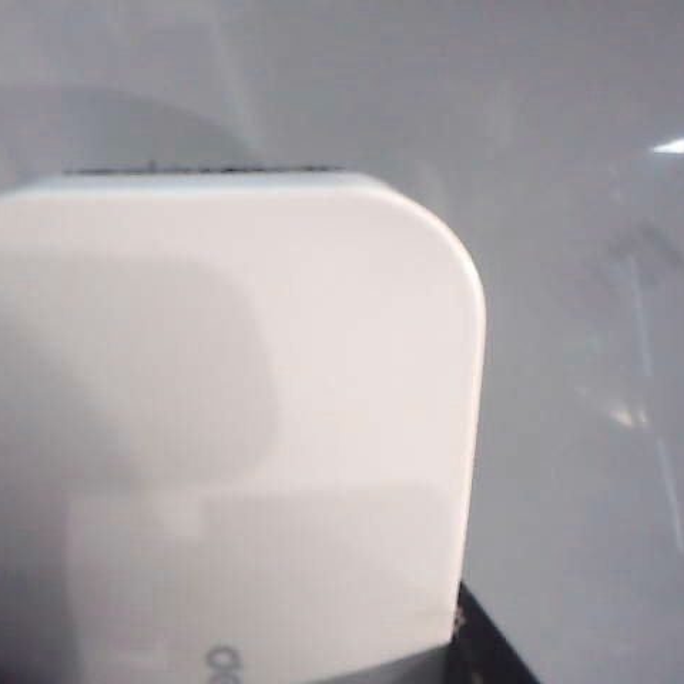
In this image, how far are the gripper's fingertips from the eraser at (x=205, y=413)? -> I estimate 3.3 centimeters.
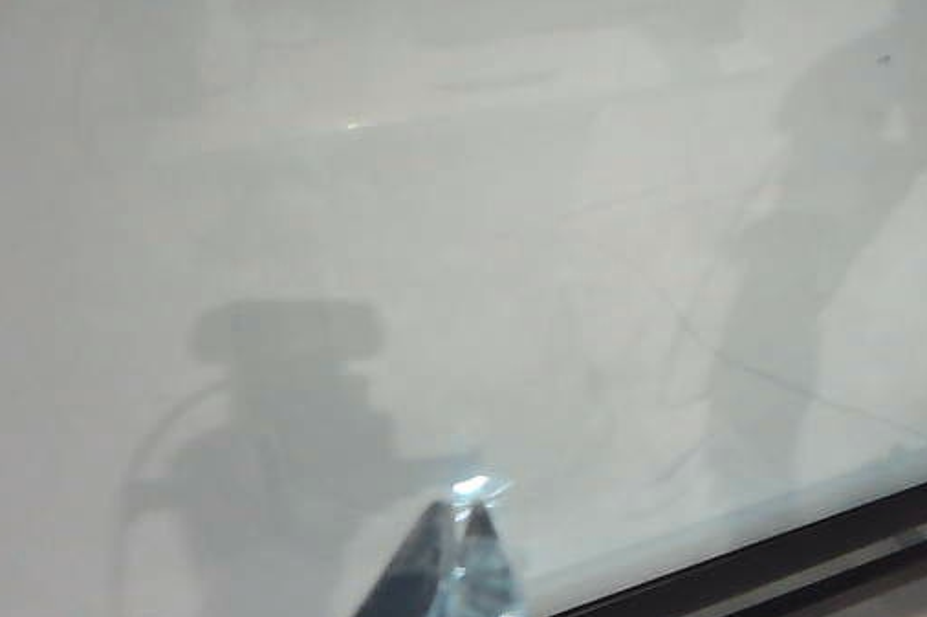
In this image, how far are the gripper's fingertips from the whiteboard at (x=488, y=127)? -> I estimate 32.2 centimeters.
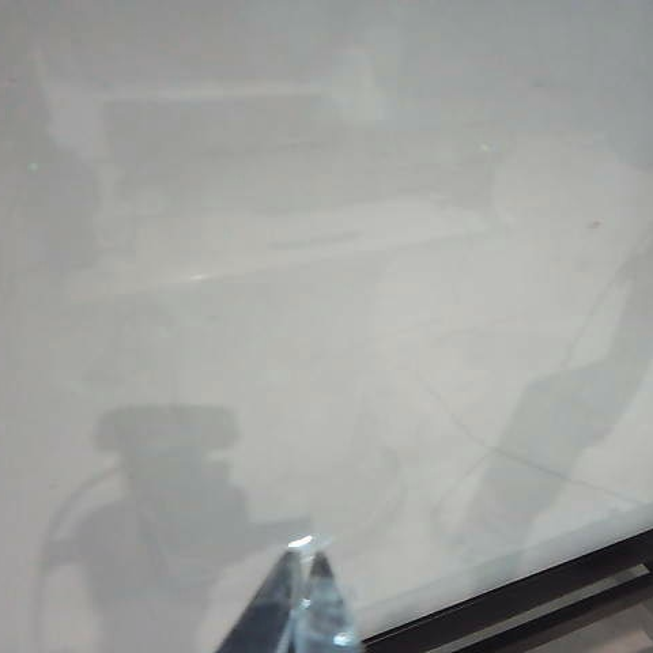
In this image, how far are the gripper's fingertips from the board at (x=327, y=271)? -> I estimate 32.5 centimeters.
